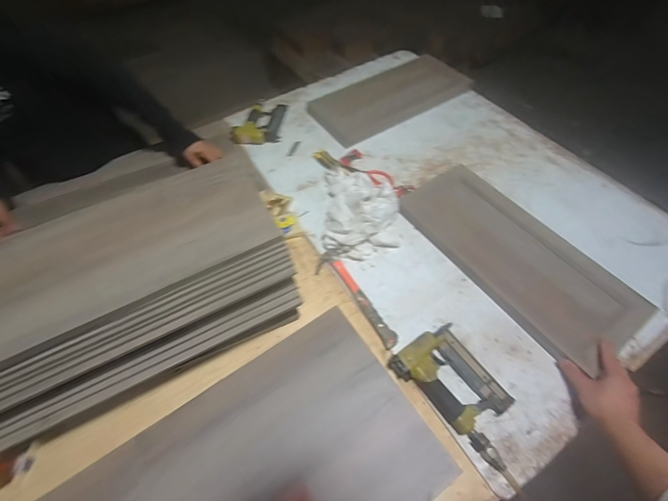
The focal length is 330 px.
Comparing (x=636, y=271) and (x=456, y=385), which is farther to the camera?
(x=636, y=271)

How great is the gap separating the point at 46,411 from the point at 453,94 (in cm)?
137.4

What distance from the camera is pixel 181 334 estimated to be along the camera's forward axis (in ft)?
1.994

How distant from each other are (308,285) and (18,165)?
92.4 centimetres

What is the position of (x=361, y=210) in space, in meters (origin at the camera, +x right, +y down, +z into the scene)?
(0.068, -0.097, 0.796)

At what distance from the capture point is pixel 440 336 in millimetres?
650

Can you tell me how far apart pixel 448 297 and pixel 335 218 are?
32.8 centimetres

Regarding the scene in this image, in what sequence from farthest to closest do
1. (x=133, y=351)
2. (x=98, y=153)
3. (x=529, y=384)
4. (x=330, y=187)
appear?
(x=98, y=153)
(x=330, y=187)
(x=529, y=384)
(x=133, y=351)

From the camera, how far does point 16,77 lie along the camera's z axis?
2.909 feet

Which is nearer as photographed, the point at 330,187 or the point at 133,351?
the point at 133,351

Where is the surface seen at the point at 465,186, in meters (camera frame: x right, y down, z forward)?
(0.352, -0.172, 0.878)

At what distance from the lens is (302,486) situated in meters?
0.474

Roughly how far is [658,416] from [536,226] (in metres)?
1.373

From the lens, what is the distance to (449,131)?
1.072m

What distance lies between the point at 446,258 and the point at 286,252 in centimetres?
41.6

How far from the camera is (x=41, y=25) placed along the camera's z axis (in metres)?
0.905

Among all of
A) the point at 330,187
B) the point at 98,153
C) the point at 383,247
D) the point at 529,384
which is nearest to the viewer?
the point at 529,384

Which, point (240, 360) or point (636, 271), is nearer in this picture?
point (240, 360)

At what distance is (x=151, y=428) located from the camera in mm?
626

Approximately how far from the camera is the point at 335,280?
768 mm

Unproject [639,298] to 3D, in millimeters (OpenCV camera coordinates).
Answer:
(642, 100, 691)

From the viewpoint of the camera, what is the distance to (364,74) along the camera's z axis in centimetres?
131.5

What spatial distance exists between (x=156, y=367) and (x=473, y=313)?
0.641m
